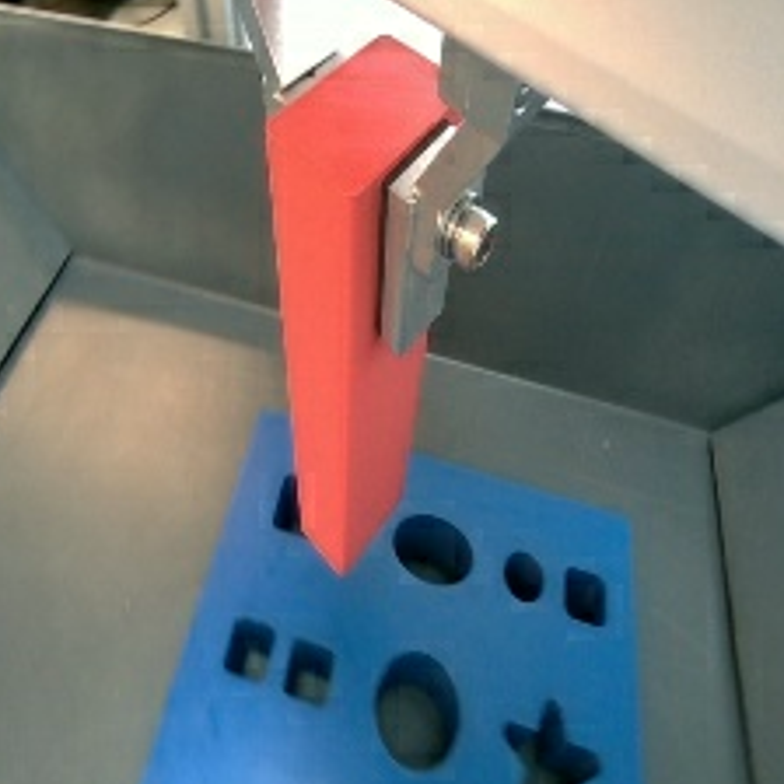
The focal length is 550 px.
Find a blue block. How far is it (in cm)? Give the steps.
Pixel: (474, 673)
Edges: (194, 626), (631, 626)
Size in pixels = 631 - 194 = 437 px
Real size ~ 23.3 cm
Depth = focal length * real size / size in pixels = 550 * 23.3 / 437 = 29.3 cm
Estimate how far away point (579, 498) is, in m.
0.379
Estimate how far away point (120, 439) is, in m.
0.401
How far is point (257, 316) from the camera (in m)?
0.455
